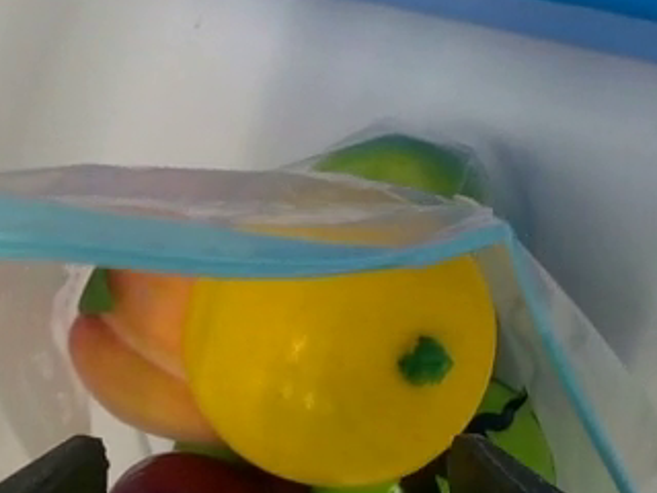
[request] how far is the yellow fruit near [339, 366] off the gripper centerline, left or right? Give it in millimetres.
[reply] Right by 14 millimetres
